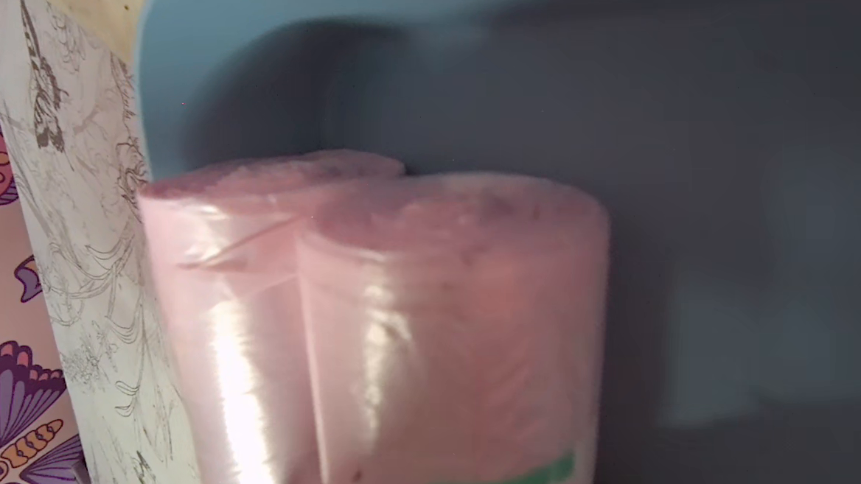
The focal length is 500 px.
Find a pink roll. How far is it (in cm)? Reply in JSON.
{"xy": [445, 350], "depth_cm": 5.9}
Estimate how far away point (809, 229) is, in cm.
6.7
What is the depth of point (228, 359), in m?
0.086
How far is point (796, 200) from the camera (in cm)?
6.7
